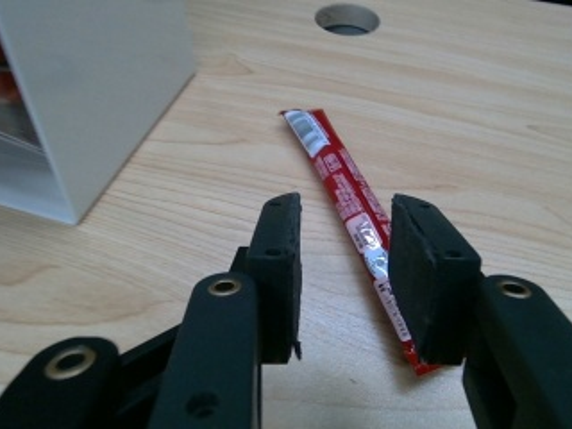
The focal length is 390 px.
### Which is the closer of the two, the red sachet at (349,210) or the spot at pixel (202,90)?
the red sachet at (349,210)

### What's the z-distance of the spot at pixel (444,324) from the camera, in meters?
0.076 meters

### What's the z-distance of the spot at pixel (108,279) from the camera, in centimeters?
16.6 centimeters

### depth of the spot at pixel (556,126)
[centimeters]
22.1 centimeters

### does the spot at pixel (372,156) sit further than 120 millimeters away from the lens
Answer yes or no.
yes

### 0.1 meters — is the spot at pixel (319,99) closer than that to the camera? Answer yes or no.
no

